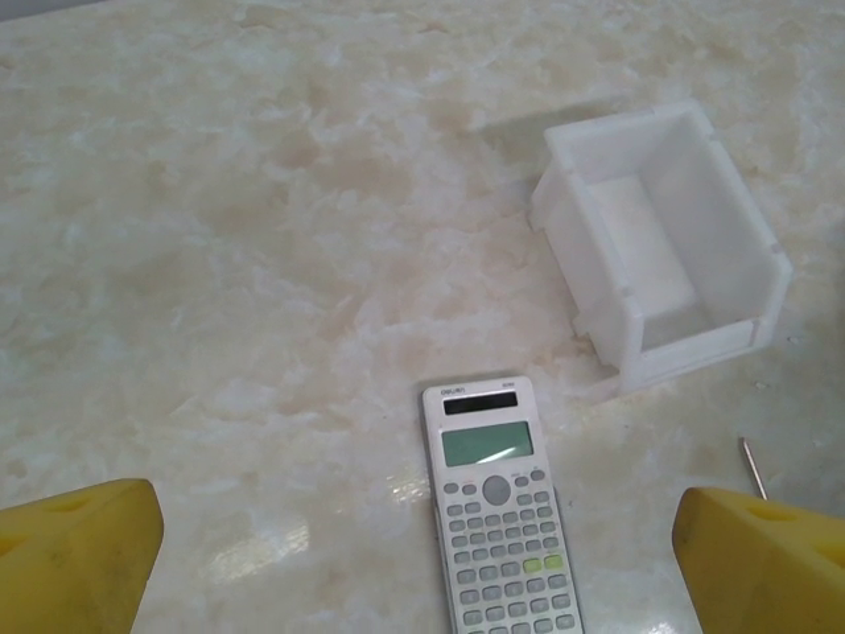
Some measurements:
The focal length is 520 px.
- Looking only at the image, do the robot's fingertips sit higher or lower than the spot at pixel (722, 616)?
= higher
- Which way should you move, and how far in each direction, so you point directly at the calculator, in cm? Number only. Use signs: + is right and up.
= +5.3, -19.2
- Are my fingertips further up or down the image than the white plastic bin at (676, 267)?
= down
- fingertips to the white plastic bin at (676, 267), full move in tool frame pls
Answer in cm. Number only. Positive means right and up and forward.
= +20.8, -7.1, +32.4
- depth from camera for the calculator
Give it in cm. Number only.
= 33.1
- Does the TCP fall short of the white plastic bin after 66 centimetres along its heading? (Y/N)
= N
